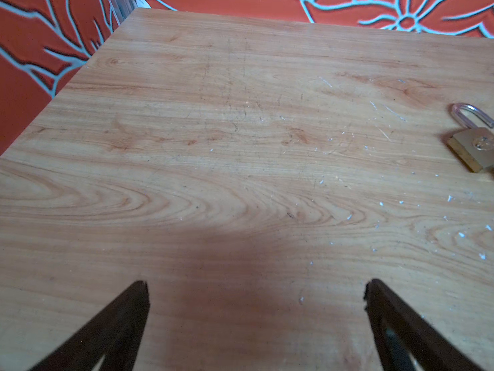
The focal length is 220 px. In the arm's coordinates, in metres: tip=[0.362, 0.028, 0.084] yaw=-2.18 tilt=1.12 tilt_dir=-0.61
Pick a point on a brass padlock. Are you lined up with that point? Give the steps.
Brass padlock: pixel (482, 151)
Going straight down, the gripper lands at: (253, 313)
Gap right in the picture ~ 0.220 m
Gap up in the picture ~ 0.121 m
Picture right, in the arm's axes = (cos(yaw), sin(yaw)) = (cos(-2.18), sin(-2.18)) = (-0.572, -0.820)
Picture up, in the arm's axes = (-sin(yaw), cos(yaw)) = (0.820, -0.572)
Move = gap right * picture right + gap up * picture up = 0.220 * (-0.572, -0.820) + 0.121 * (0.820, -0.572) = (-0.027, -0.250) m
New position = tip + move = (0.362, 0.028) + (-0.027, -0.250) = (0.335, -0.222) m
Length of the move = sqrt((-0.027)**2 + (-0.250)**2) = 0.251 m
Lined up (within 0.02 m)? 0.251 >= 0.02, so no
